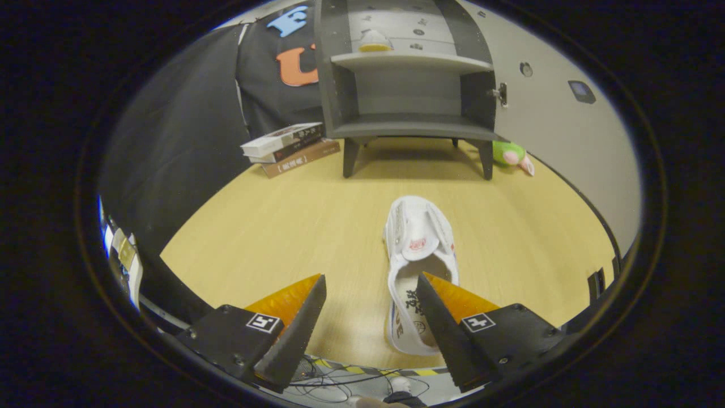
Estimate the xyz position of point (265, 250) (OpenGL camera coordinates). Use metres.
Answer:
(-0.165, -0.072, -0.261)

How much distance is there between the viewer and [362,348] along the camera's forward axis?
14.2 centimetres

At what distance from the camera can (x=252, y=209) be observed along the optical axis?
1.188ft

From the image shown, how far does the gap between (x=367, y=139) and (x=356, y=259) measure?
30.7cm

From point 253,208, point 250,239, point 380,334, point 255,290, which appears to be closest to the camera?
point 380,334

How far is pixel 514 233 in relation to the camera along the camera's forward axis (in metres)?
0.239

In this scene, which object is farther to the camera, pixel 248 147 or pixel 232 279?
pixel 248 147

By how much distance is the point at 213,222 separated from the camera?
334mm

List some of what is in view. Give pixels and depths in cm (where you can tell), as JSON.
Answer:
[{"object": "white shoe", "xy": [420, 249]}, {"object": "grey shoe cabinet", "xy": [405, 84], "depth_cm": 45.2}, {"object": "green plush toy", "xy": [510, 153], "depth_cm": 38.5}, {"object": "wooden table", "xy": [272, 226], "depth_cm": 31.1}]

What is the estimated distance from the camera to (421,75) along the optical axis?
0.418 meters

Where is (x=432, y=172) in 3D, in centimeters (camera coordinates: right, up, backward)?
(16.4, 11.4, -44.5)

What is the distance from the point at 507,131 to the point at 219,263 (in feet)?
1.950

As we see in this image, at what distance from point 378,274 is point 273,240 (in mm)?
186

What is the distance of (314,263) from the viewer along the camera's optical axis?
0.240 m

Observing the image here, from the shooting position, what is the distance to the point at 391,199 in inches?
13.93

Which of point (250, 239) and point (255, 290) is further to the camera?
point (250, 239)

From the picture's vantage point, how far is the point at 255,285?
0.207 meters

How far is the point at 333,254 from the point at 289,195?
0.752 ft
